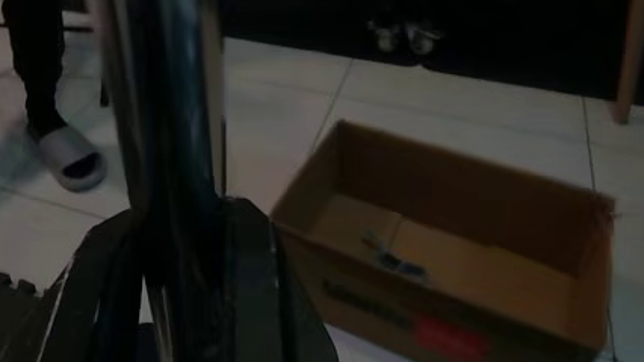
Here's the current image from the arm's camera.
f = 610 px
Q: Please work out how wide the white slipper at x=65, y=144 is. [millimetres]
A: approximately 91 millimeters
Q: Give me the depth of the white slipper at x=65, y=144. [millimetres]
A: approximately 1165 millimeters
